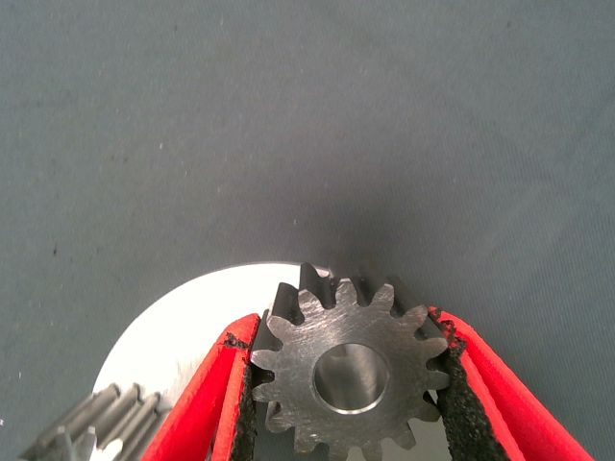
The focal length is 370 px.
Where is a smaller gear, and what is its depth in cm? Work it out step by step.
Pixel: (287, 356)
Opposite edges: (253, 346), (431, 391)
Apparent span = √((431 - 253)² + (391 - 346)²) = 184 px
Physical span ≈ 3.9 cm
Distance from the camera = focal length · physical span / apparent span = 370 · 3.9 / 184 = 7.8 cm
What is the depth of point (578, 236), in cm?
13.3
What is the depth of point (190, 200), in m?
0.128
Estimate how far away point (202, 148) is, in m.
0.127
